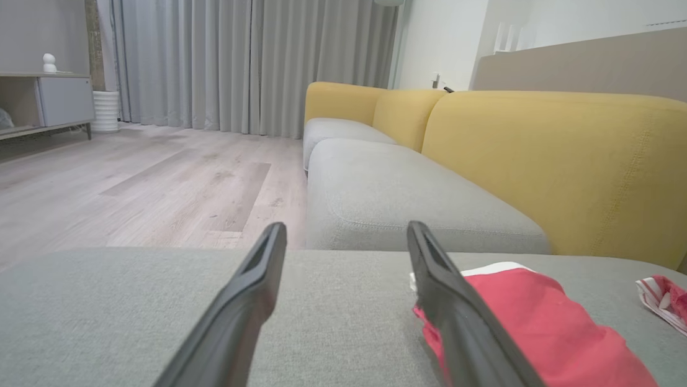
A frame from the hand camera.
- Camera-to-pixel (188, 320) range (metres)?
- It's about 0.261m away.
- What's the camera depth reading for pixel (617, 374) (metres)?
- It's roughly 0.197m from the lens.
- depth of pixel (530, 192)
(in metres)
- Around 0.851m.
- What's the camera depth reading for pixel (387, 181) (metres)?
- I'd estimate 0.855m.
- Which of these two is further from the camera: pixel (520, 98), pixel (418, 63)?
- Pixel (418, 63), it's more distant.
- distance pixel (387, 181) and pixel (418, 63)
(in metres)
- Somewhere around 2.173m.
- How far is it from pixel (502, 112) over to pixel (617, 374) (metres)?
- The distance is about 1.005m.
- Using depth, how far is pixel (188, 320) from pixel (530, 192) (metres)?
- About 0.898m apart.
